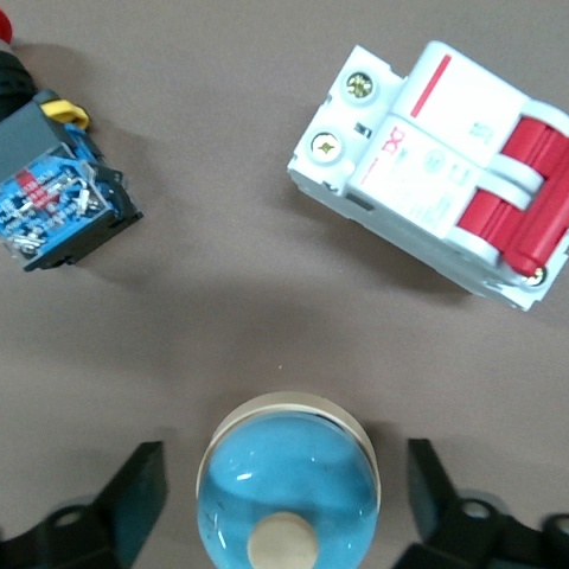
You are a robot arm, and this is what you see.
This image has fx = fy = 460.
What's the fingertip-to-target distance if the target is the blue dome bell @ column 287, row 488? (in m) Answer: 0.030 m
